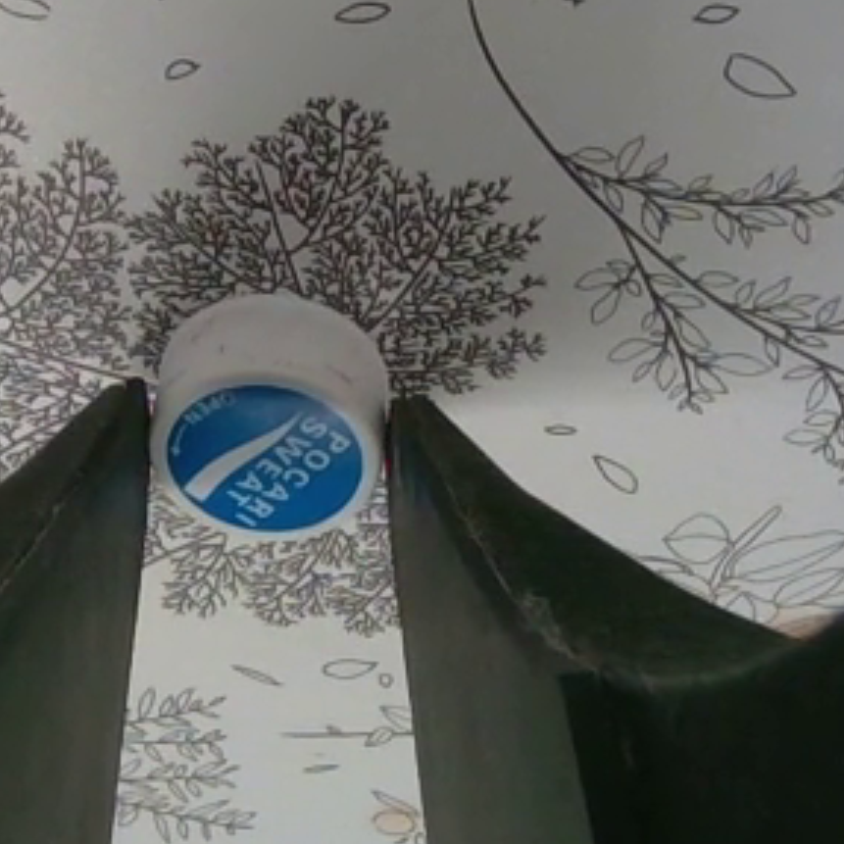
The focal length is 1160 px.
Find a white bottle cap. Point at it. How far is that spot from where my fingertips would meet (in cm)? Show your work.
Where the fingertips would meet: pixel (265, 415), depth ≈ 14.9 cm
White bottle cap: pixel (277, 386), depth ≈ 13.5 cm
Ahead = object depth - fingertip depth = 13.5 - 14.9 = -1.4 cm
Right of the fingertips ≈ 0.2 cm
Down from the fingertips ≈ -0.5 cm
Total distance = sqrt(ahead^2 + right^2 + down^2) = sqrt((-1.4)^2 + 0.2^2 + (-0.5)^2) = 1.5 cm
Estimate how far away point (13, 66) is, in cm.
13.3
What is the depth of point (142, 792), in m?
0.210
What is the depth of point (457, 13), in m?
0.125
